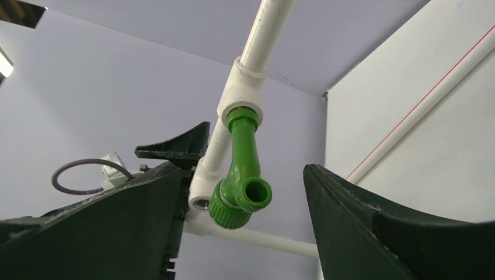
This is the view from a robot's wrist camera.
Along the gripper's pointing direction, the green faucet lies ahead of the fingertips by 0.7 inches.
